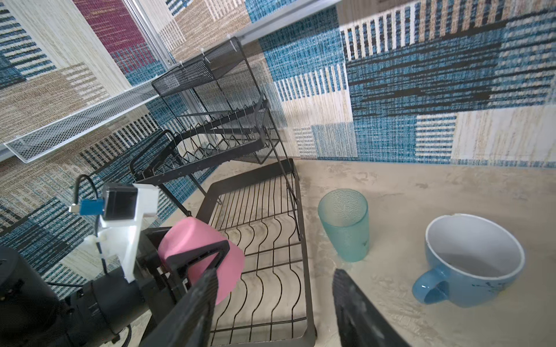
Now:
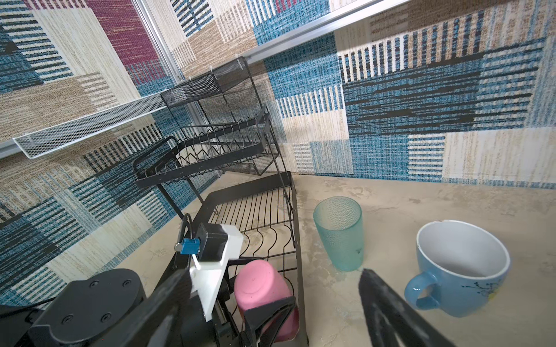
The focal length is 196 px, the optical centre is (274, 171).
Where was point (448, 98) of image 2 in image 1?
[463, 74]
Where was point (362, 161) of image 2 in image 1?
[367, 144]
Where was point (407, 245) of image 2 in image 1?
[413, 234]
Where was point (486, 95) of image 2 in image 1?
[506, 69]
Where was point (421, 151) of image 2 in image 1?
[429, 132]
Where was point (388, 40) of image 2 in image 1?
[397, 10]
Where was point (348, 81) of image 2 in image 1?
[352, 59]
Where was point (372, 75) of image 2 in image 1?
[378, 52]
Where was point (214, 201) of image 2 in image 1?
[217, 191]
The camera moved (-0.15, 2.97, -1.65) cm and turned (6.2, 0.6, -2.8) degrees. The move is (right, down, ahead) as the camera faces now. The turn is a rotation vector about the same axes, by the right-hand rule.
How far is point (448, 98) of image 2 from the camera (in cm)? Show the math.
In image 1: (463, 74)
Lens distortion: small, but non-square pixels can throw off triangulation
Estimated depth ≈ 40.8 cm
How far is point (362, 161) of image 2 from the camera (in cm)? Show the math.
In image 1: (367, 144)
Lens distortion: small
Corrected for the turn = (367, 144) rotated by (-6.2, -0.6, 2.8) degrees = (364, 170)
Disparity in y = 170 − 161 = 9 px, too small to triangulate
Estimated depth ≈ 57.8 cm
